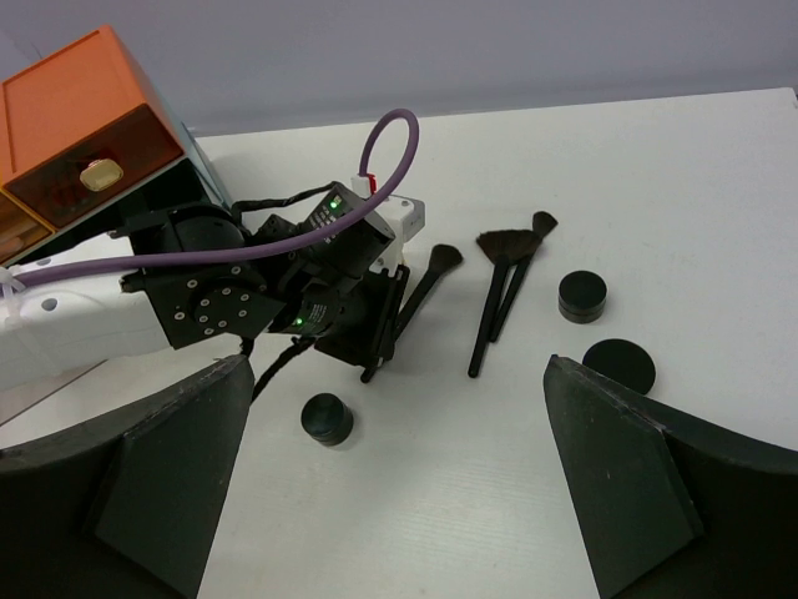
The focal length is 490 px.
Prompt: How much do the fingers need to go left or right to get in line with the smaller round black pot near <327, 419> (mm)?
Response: 66 mm to the left

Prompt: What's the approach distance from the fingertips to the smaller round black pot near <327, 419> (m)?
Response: 0.140 m

